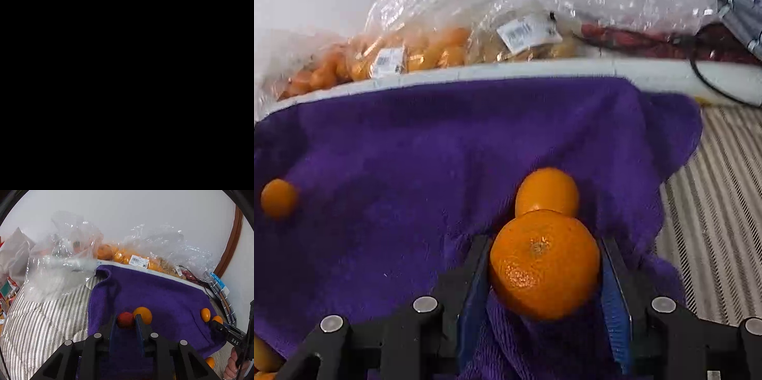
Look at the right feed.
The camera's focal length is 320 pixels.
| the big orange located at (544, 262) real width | 3.7 centimetres |
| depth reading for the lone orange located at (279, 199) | 18.0 centimetres |
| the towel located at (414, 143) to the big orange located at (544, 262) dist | 17.4 centimetres |
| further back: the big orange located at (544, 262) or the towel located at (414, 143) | the towel |
